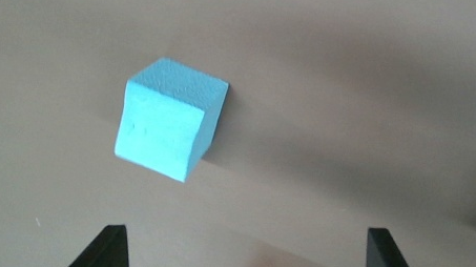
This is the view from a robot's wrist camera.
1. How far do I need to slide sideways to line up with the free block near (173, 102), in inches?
left by 2.4 inches
